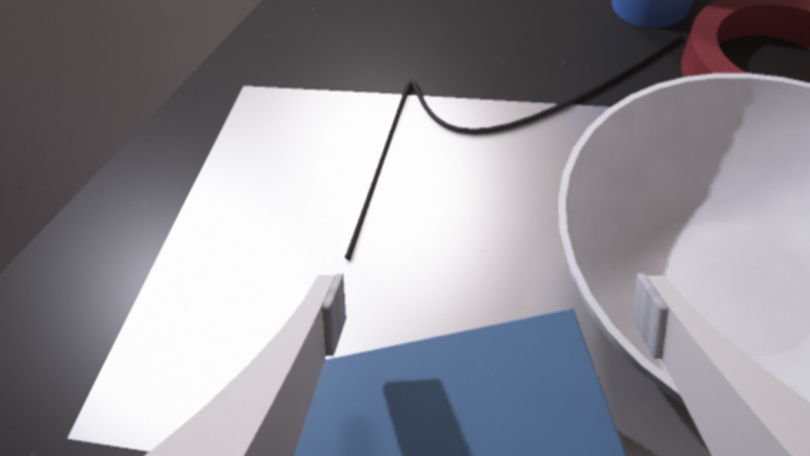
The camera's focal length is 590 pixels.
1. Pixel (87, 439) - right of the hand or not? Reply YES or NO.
NO
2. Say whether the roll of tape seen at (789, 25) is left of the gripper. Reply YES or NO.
NO
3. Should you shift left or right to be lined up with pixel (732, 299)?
right
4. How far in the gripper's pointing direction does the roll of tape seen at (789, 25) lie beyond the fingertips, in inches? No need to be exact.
10
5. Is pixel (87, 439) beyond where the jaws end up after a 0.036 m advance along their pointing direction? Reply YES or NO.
YES
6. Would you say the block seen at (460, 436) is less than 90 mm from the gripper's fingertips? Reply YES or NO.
YES
